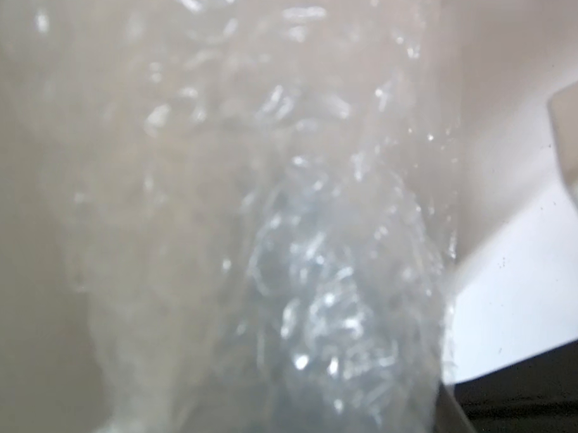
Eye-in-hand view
Q1. Depth reading at the spot at (145, 398)?
A1. The spot at (145, 398) lies at roughly 0.086 m from the camera.

Q2. distance from camera to the spot at (452, 368)?
A2. In this image, the depth of the spot at (452, 368) is roughly 0.187 m.

Q3. Which one is less deep in the scene, the spot at (487, 410) or the spot at (514, 211)?
A3. Between the spot at (514, 211) and the spot at (487, 410), the nearer to the camera turns out to be the spot at (487, 410).

Q4. Which is more close to camera, the spot at (57, 329) or the spot at (509, 375)?
A4. Depth-wise, of the spot at (57, 329) and the spot at (509, 375), the nearer is the spot at (57, 329).

Q5. What's the z-distance of the spot at (143, 389) from the camera?
A5. The depth of the spot at (143, 389) is 0.090 m.

Q6. If you stretched a string from the spot at (145, 398) straight to the spot at (487, 410), how long would it be?
A6. A string stretched from the spot at (145, 398) to the spot at (487, 410) would measure 0.091 m.

Q7. What's the distance between the spot at (143, 389) and the spot at (509, 375)?
A7. Measured in 3D, the distance from the spot at (143, 389) to the spot at (509, 375) is 0.098 m.

